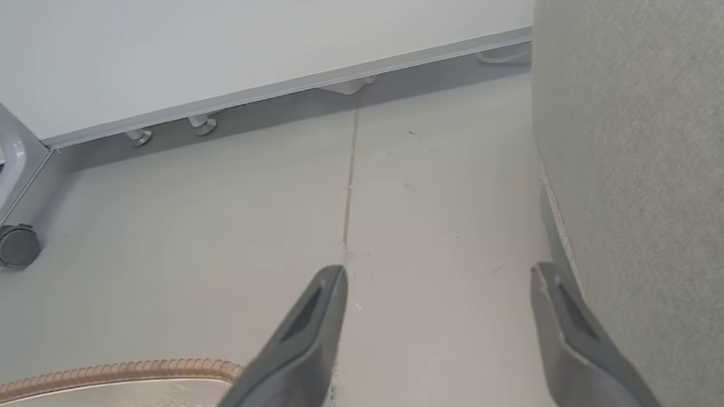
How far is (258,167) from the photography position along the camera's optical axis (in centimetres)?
65.5

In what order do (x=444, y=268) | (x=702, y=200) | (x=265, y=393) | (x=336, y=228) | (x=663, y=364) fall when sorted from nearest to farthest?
(x=265, y=393) < (x=702, y=200) < (x=663, y=364) < (x=444, y=268) < (x=336, y=228)

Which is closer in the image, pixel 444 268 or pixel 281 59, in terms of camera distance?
pixel 444 268

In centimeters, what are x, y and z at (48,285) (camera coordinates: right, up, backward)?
(-38.9, -10.2, -62.7)

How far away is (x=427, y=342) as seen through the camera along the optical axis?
411 millimetres

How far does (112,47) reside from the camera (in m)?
0.60

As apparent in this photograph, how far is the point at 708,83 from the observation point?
12.3 centimetres

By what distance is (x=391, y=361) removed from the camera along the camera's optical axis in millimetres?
412

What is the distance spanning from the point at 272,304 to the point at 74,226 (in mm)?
364

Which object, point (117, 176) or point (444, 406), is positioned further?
point (117, 176)

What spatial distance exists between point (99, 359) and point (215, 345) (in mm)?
135

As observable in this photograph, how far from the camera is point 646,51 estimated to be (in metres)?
0.15

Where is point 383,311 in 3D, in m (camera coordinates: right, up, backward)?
(0.021, -0.105, -0.447)

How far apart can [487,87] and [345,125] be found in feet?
0.68

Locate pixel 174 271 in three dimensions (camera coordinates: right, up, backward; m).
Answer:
(-0.217, -0.079, -0.573)

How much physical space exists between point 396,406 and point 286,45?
0.45 metres

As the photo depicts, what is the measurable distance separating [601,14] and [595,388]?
7.05 inches

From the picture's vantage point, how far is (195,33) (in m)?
0.59

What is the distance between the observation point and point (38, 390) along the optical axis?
1.038 feet

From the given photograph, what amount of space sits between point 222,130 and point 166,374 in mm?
507

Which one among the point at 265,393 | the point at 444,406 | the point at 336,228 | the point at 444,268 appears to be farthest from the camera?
the point at 336,228

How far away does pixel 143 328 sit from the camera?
53.0 centimetres

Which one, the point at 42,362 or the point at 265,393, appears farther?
the point at 42,362
